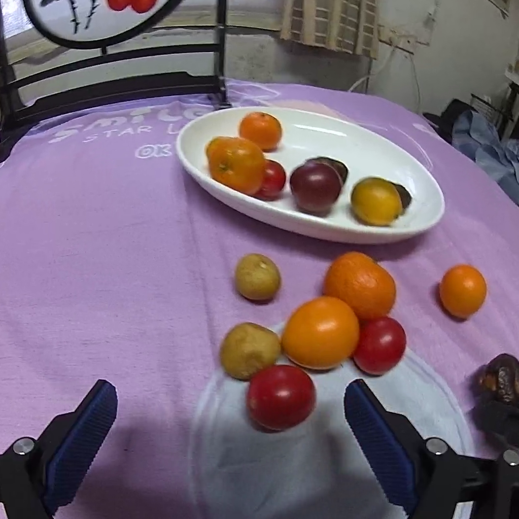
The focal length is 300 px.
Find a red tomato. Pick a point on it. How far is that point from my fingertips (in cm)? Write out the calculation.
Where the fingertips would meet: at (229, 381), depth ≈ 13.1 cm
Red tomato: at (280, 397), depth ≈ 11.8 cm
Forward = object depth - fingertip depth = 11.8 - 13.1 = -1.3 cm
Right of the fingertips ≈ 2.1 cm
Down from the fingertips ≈ 0.4 cm
Straight-line distance = sqrt(forward^2 + right^2 + down^2) = sqrt((-1.3)^2 + 2.1^2 + 0.4^2) = 2.5 cm
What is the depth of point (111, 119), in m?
0.36
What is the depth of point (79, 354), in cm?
14.9
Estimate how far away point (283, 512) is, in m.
0.11
